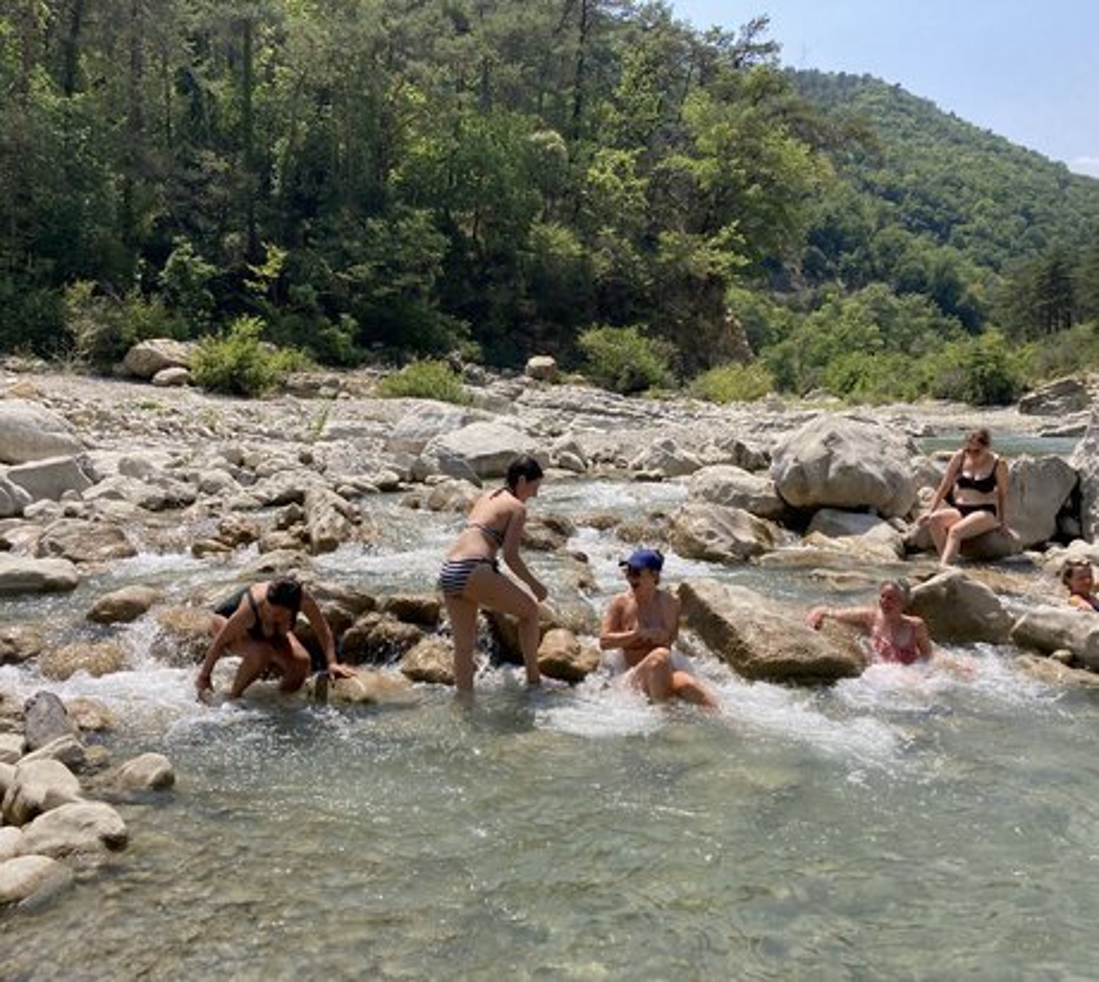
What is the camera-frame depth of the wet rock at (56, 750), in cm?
571.5
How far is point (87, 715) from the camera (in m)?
6.520
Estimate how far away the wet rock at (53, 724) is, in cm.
600.8
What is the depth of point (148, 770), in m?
5.562
